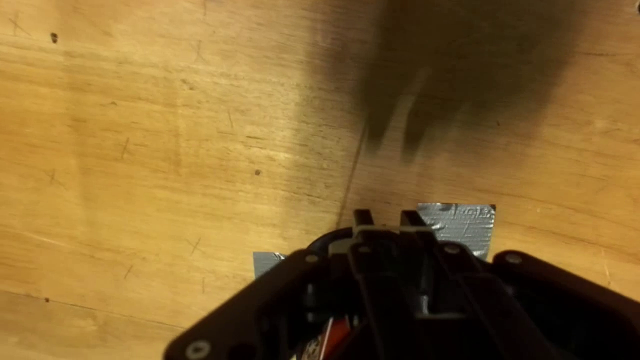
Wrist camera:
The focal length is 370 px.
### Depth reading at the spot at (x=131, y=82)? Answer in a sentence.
The camera sees the spot at (x=131, y=82) at a depth of 227 mm.

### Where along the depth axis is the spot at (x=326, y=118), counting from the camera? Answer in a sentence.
The spot at (x=326, y=118) sits 222 mm from the camera.

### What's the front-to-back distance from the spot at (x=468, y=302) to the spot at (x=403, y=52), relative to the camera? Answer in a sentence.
The camera's distance to the spot at (x=403, y=52) is greater than its distance to the spot at (x=468, y=302) by 107 mm.

